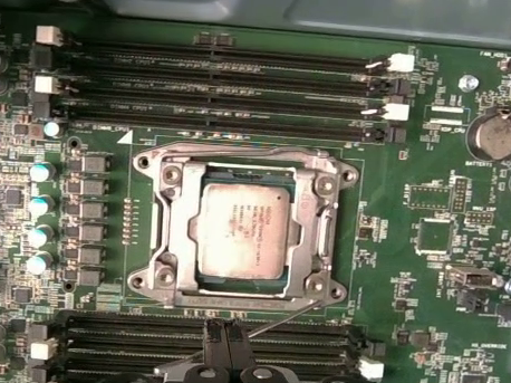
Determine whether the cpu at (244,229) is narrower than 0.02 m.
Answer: No
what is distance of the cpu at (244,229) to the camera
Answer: 20.3 cm
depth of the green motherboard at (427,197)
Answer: 21.2 cm
